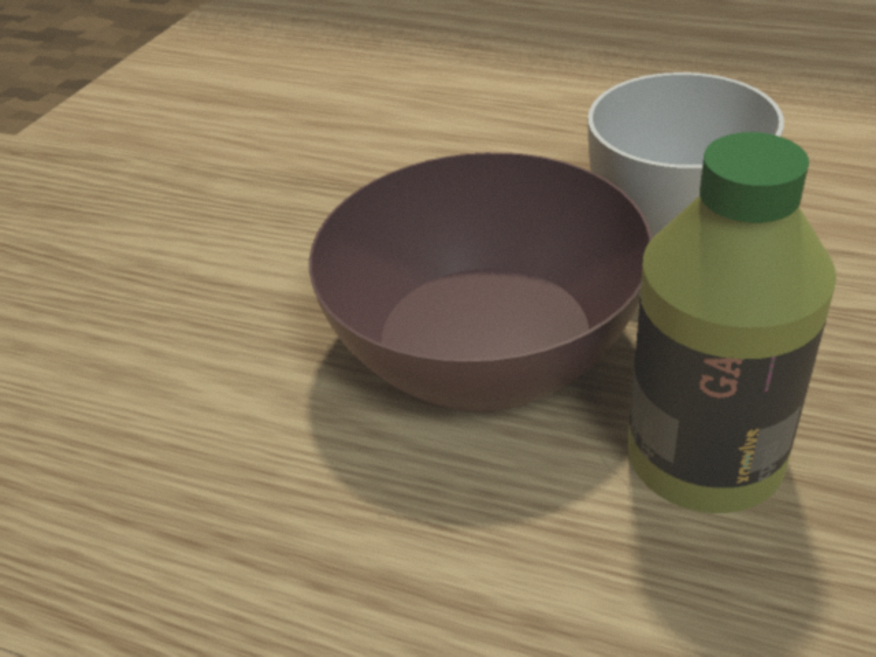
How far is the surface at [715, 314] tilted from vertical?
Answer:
about 33°
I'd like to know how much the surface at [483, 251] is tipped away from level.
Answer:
about 54°
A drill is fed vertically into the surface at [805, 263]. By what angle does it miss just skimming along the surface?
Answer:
about 33°
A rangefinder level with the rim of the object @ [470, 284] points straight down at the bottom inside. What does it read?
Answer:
about 51 mm
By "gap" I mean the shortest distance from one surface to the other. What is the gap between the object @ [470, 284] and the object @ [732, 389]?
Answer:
about 10 mm
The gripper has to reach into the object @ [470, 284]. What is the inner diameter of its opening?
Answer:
about 141 mm
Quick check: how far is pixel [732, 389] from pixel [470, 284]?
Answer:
about 175 mm
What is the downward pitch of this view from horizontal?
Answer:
about 42°
